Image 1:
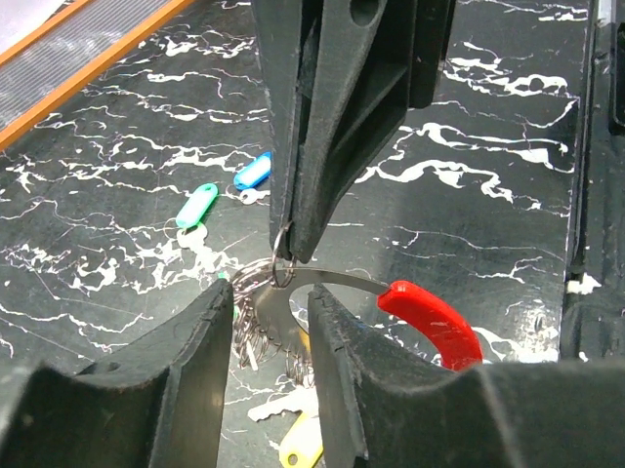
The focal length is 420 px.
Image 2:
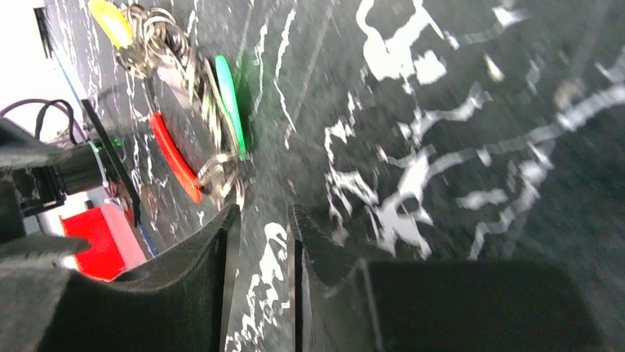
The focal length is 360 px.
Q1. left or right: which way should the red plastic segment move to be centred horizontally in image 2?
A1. right

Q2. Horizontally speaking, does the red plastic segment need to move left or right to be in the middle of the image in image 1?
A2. left

